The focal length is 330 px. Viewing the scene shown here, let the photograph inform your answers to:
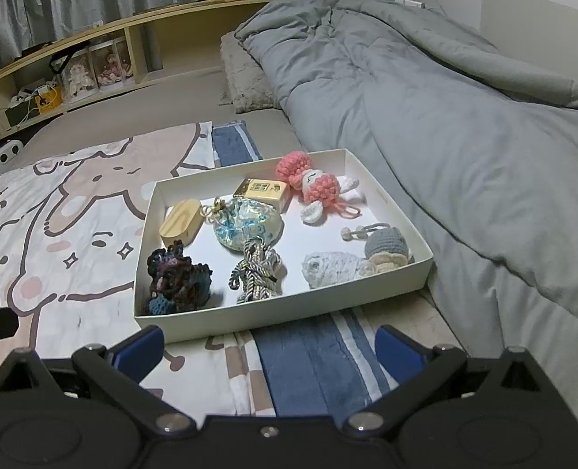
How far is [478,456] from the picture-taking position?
4.0 cm

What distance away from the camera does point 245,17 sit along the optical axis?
123.0cm

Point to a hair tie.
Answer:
(178, 280)

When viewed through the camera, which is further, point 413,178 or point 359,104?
point 359,104

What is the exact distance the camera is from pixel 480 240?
287 mm

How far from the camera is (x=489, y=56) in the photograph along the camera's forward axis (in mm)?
516

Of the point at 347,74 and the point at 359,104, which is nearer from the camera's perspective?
the point at 359,104

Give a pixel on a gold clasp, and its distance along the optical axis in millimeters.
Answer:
[218, 207], 442 millimeters

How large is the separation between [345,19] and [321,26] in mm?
75

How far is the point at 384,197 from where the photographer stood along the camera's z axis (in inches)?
16.75

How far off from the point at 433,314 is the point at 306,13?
2.833ft

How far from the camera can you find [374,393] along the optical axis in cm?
26.8

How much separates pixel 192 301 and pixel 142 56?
1340mm

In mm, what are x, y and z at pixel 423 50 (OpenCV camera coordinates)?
(334, -452, 667)

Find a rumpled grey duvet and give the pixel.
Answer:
[463,125]

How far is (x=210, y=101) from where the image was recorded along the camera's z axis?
0.96 metres

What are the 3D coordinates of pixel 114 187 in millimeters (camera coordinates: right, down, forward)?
(-338, -95, 573)

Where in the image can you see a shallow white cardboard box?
(392, 280)

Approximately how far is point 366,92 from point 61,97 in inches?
50.70

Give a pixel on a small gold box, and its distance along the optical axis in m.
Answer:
(263, 191), 0.476 m

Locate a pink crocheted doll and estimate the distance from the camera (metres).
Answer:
[317, 184], 0.447 metres

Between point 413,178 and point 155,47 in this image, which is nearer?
point 413,178

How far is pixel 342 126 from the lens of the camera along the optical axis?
0.55 meters
